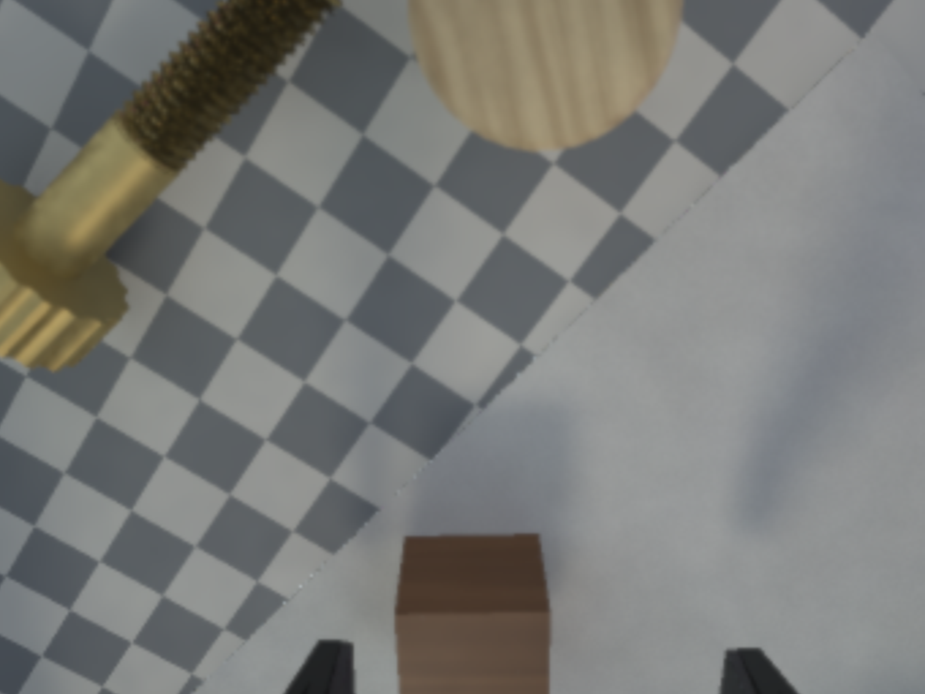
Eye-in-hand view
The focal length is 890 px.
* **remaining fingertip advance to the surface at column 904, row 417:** 0.023 m
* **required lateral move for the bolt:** left
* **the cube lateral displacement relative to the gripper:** left by 0.011 m
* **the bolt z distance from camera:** 0.123 m
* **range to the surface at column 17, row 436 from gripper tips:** 0.104 m
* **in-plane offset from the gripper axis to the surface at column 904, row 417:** right by 0.066 m, up by 0.041 m
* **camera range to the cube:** 0.147 m
